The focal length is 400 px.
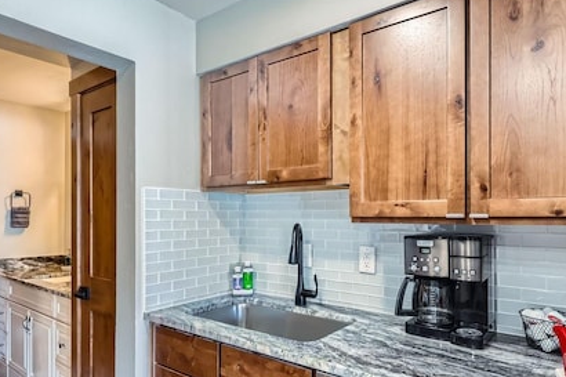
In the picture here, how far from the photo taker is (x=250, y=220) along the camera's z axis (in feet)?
7.96

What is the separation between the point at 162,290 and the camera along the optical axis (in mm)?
1951

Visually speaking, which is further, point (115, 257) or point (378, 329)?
point (115, 257)

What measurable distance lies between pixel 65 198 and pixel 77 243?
2123 mm

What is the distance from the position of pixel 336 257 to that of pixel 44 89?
2.97 metres

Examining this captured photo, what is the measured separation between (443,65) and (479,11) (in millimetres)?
187

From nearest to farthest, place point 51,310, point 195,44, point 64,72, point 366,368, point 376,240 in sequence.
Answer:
point 366,368 < point 376,240 < point 195,44 < point 51,310 < point 64,72

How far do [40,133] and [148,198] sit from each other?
2.78 m

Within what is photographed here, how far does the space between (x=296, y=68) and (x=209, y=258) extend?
3.66ft

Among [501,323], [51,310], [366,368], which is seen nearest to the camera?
[366,368]

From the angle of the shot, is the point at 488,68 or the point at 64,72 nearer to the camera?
the point at 488,68

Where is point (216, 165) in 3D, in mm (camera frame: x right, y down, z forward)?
(-352, -113, 2127)

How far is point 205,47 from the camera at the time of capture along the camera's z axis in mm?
2200

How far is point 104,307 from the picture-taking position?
82.3 inches

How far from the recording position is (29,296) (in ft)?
9.66

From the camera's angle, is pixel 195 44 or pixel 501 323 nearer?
pixel 501 323

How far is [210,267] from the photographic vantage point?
2.22 metres

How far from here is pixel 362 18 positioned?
1.65 meters

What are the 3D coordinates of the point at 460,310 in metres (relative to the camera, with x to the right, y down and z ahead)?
(0.70, 0.48, 1.49)

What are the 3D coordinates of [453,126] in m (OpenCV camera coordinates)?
(0.59, -0.21, 1.38)

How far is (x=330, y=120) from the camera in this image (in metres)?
1.71

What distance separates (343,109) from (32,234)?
354 centimetres

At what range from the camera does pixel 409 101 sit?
4.90 feet
